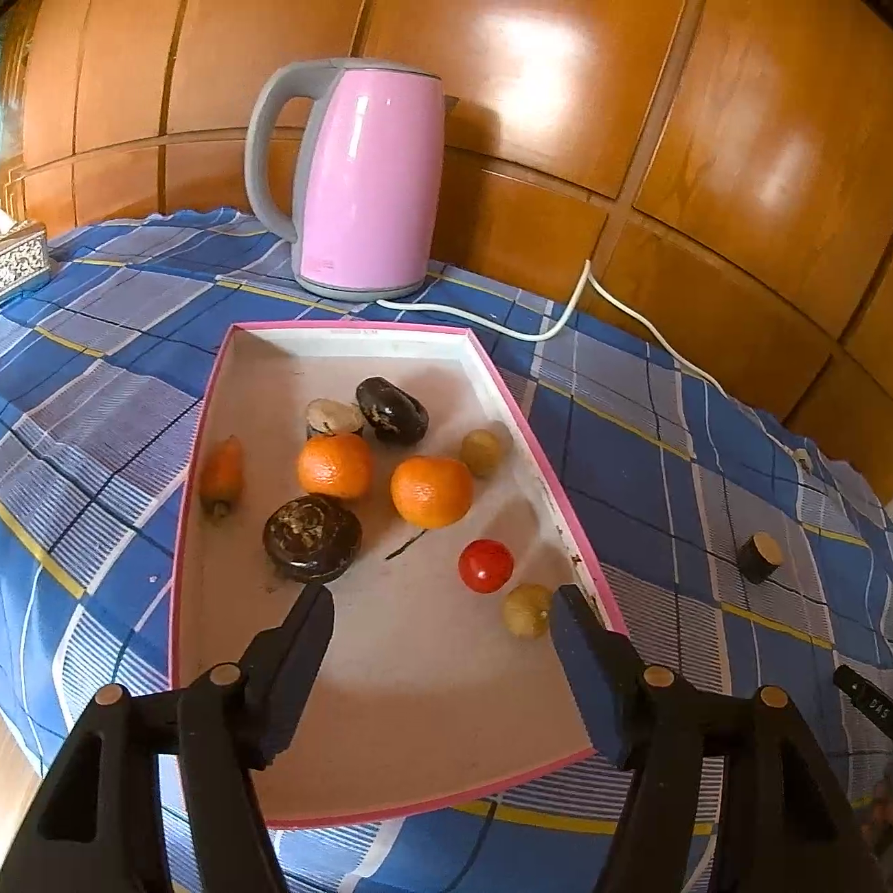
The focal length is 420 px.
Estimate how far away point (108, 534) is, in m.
0.169
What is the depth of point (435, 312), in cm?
38.6
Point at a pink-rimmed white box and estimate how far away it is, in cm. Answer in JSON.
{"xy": [429, 708], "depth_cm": 15.7}
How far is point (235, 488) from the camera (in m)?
0.191
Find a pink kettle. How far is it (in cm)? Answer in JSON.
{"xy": [368, 172], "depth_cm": 29.0}
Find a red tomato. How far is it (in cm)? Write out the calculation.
Position in the image: (486, 562)
Endpoints: (465, 584), (504, 546)
Span in pixels = √((504 − 465)² + (584 − 546)²) = 54 px
Real span ≈ 2.5 cm
Distance from the camera = focal length × real span ÷ span in pixels = 420 × 2.5 ÷ 54 = 19.4 cm
